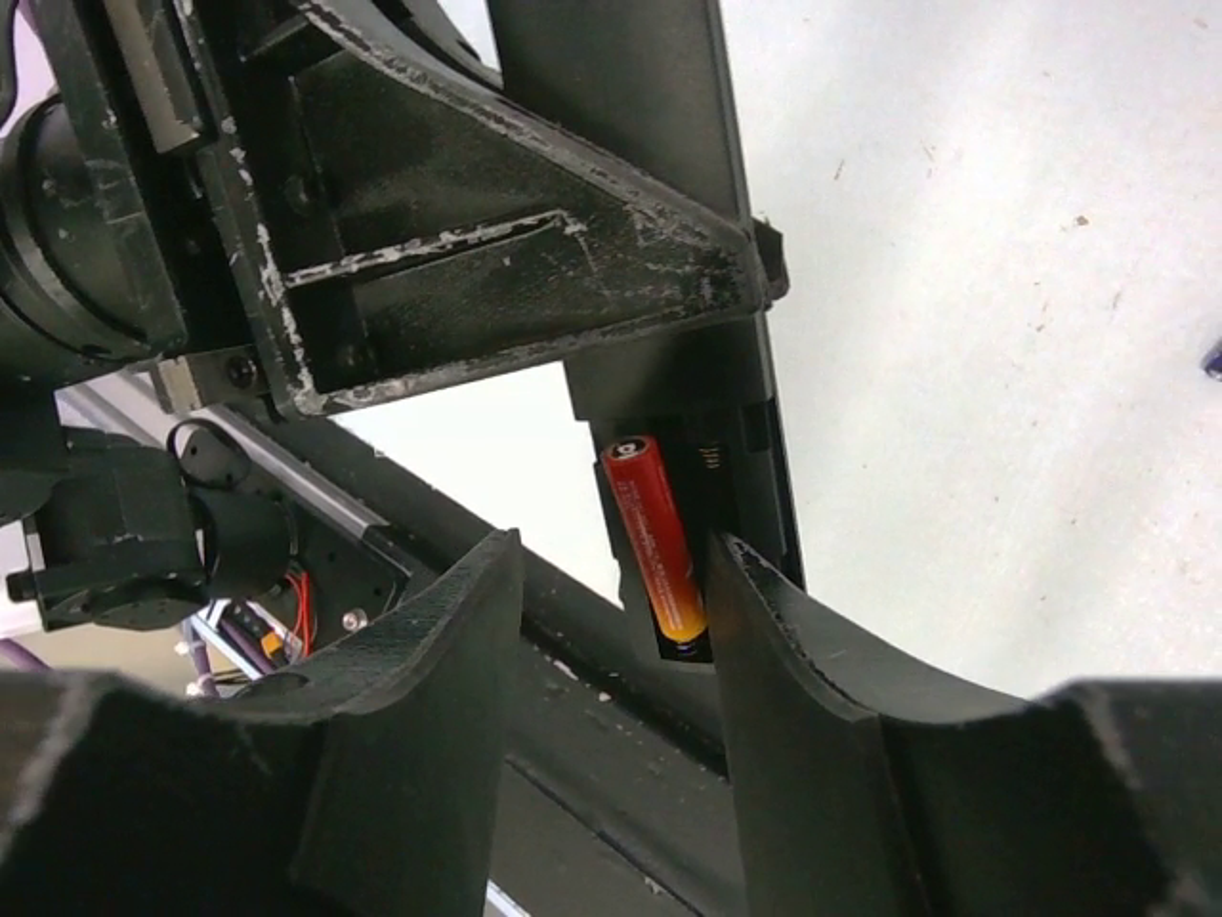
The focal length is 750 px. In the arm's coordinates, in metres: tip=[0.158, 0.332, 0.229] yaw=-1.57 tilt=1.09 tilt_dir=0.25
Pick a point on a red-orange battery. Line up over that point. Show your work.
Red-orange battery: pixel (634, 467)
Spot straight below the gripper: (613, 547)
Error right in the picture: about 0.011 m
Error up in the picture: about 0.014 m
Picture right, in the arm's axes = (cos(yaw), sin(yaw)) = (cos(-1.57), sin(-1.57)) = (0.001, -1.000)
Picture up, in the arm's axes = (-sin(yaw), cos(yaw)) = (1.000, 0.001)
Move = error right * picture right + error up * picture up = 0.011 * (0.001, -1.000) + 0.014 * (1.000, 0.001) = (0.014, -0.011) m
New position = tip + move = (0.158, 0.332) + (0.014, -0.011) = (0.172, 0.321) m
Length of the move = sqrt(0.014^2 + (-0.011)^2) = 0.018 m
Lined up already (within 0.02 m)? 0.018 < 0.02, so yes
